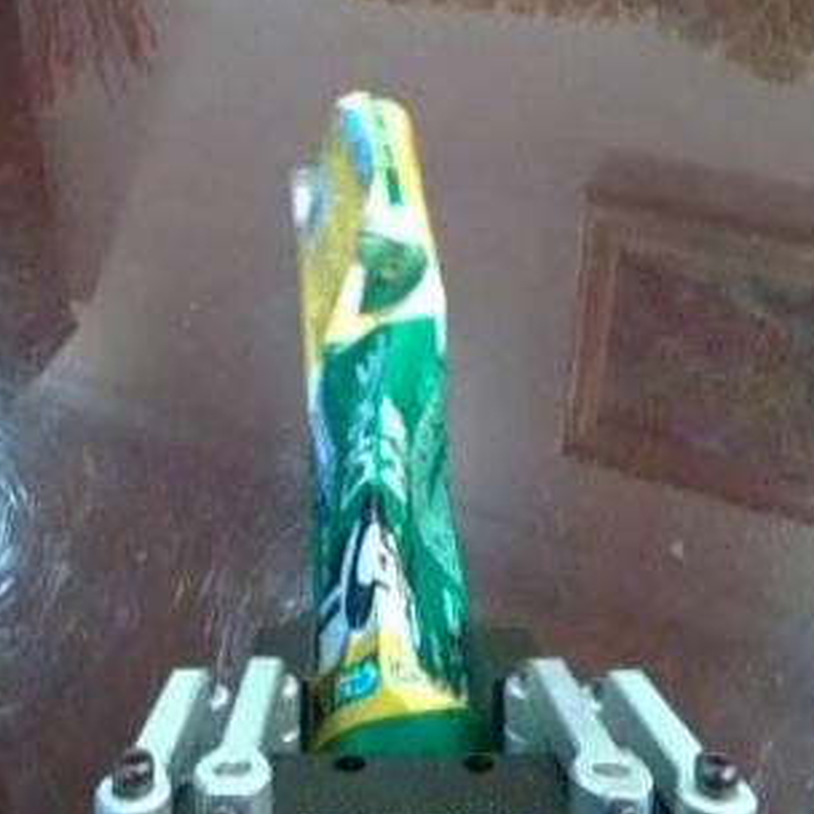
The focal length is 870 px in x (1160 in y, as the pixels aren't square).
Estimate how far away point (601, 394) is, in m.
0.317
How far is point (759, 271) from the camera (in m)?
0.370
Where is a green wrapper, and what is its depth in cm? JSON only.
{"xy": [370, 491], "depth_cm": 21.0}
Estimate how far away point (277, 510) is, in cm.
28.3
